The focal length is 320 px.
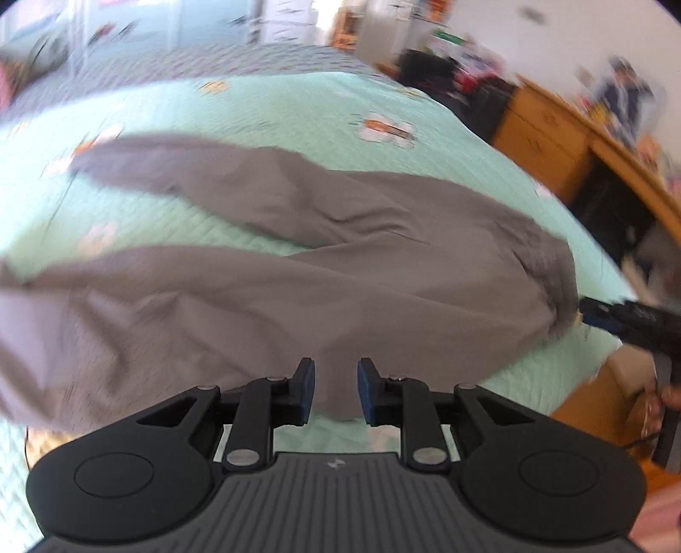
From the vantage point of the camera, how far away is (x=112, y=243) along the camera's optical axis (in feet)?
0.90

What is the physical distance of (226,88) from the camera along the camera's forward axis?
63.1 centimetres

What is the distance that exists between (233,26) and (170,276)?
7.766 ft

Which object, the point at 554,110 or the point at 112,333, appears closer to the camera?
the point at 112,333

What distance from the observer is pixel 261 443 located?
66mm

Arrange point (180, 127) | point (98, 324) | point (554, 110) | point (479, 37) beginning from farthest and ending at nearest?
point (479, 37), point (554, 110), point (180, 127), point (98, 324)

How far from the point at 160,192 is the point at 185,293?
0.18 meters

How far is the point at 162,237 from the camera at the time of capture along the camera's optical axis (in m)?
0.29

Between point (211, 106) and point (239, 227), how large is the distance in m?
0.41

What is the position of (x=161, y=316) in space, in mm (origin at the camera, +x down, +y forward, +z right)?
(22, 227, -139)

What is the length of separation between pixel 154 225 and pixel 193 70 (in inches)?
30.92

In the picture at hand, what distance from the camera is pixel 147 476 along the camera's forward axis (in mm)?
49

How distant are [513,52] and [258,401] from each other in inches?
90.20

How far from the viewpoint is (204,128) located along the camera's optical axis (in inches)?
18.40

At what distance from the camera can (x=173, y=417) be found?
77mm

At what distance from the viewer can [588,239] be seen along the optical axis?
1.593ft

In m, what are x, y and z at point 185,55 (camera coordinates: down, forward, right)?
(-0.929, 0.895, -0.595)

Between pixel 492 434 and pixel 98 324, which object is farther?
pixel 98 324

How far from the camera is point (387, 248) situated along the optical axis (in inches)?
12.10

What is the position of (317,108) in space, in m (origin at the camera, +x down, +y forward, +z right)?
(-0.389, 0.604, -0.039)

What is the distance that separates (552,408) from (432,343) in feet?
0.55

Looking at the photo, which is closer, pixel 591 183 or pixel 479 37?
pixel 591 183

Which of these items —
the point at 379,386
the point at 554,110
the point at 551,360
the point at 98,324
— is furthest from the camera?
the point at 554,110
